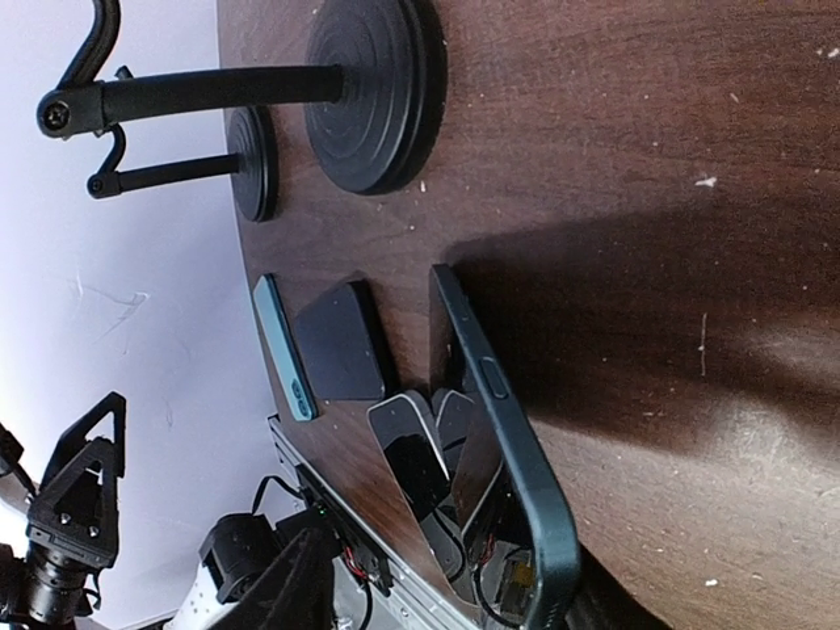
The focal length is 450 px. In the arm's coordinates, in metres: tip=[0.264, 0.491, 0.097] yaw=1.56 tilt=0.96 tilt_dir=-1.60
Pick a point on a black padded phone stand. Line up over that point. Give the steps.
Black padded phone stand: at (372, 85)
Going straight down, the gripper lands at: (628, 421)
Offset right in the image: about -0.118 m
Offset up in the image: about 0.108 m
Image right, in the arm's axes = (cos(yaw), sin(yaw)) = (cos(1.56), sin(1.56)) = (0.011, 1.000)
Image up, in the arm's axes = (-sin(yaw), cos(yaw)) = (-1.000, 0.011)
Move = offset right * image right + offset up * image up = -0.118 * (0.011, 1.000) + 0.108 * (-1.000, 0.011) = (-0.109, -0.117) m
New position = tip + move = (0.264, 0.491) + (-0.109, -0.117) = (0.155, 0.374) m
Length of the move = sqrt((-0.109)^2 + (-0.117)^2) = 0.160 m
Lined up already (within 0.02 m)? 0.160 >= 0.02, so no
